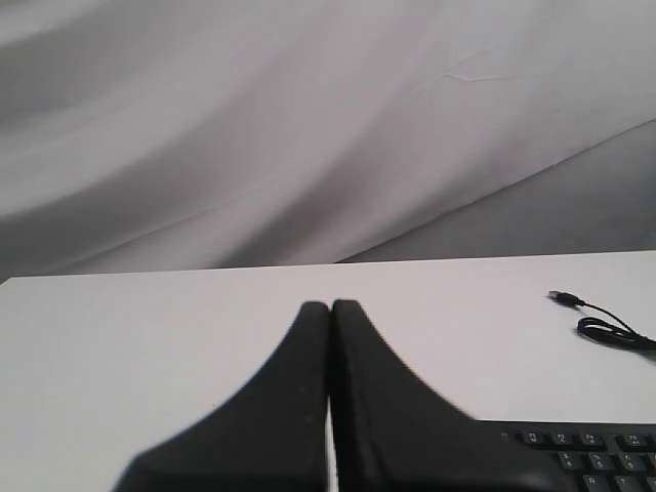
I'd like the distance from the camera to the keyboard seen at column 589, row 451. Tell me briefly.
Looks like 26.0 cm.
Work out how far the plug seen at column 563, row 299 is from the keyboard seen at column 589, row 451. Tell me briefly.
About 19.4 cm apart.
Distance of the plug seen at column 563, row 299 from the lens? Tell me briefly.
43.4 cm, roughly.
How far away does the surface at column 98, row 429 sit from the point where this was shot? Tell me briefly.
About 38.1 cm.
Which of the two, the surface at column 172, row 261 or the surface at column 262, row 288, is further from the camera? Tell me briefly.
The more distant is the surface at column 172, row 261.
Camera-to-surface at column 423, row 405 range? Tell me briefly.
Maybe 7.3 cm.
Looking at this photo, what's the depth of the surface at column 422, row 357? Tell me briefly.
Depth: 39.9 cm.
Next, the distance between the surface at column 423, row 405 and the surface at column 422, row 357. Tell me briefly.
Somewhere around 34.2 cm.
